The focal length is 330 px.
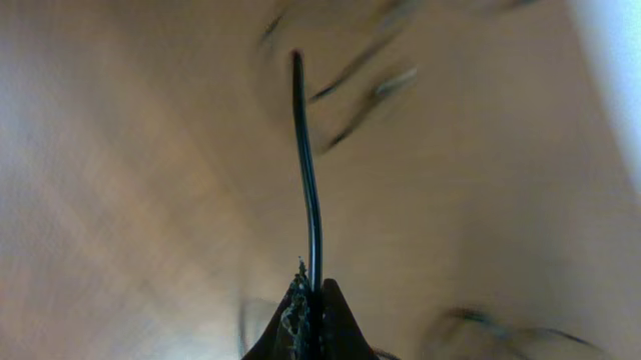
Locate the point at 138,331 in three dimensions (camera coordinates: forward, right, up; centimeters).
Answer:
(24.5, -13.9, -11.5)

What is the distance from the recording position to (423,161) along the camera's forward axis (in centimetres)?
28.6

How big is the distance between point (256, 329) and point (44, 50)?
24.9cm

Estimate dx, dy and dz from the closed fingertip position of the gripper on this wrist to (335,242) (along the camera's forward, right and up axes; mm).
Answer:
(180, 13, -19)

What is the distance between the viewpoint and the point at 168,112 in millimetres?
230

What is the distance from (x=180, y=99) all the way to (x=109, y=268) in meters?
0.133

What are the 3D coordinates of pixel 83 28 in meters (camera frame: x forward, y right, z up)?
(0.211, -0.156, 0.100)

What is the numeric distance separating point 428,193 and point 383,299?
0.341ft

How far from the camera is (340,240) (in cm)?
27.6

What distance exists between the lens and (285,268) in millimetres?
267

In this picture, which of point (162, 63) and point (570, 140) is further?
point (570, 140)

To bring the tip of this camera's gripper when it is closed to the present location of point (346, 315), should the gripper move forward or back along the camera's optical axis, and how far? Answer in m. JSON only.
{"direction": "back", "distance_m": 0.025}

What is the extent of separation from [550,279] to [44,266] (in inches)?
17.87

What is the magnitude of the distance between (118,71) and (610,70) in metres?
0.447

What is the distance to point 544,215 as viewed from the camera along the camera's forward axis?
32.9 centimetres

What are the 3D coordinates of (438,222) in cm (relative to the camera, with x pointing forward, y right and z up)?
(29.8, 10.7, -3.9)

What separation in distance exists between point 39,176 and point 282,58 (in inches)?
7.31

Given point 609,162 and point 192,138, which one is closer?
point 192,138

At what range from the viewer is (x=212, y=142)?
0.789 feet

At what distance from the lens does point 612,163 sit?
1.129 feet

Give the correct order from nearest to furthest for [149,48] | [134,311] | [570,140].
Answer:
[149,48] < [134,311] < [570,140]

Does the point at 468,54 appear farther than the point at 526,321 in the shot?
No

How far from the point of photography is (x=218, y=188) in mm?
246

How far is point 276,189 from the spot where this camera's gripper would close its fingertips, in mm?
167

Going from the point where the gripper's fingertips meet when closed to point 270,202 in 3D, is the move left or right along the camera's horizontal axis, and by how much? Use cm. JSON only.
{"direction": "left", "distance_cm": 3.9}

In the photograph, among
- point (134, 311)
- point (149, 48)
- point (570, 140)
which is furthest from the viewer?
point (570, 140)

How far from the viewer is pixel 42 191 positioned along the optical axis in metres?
0.218
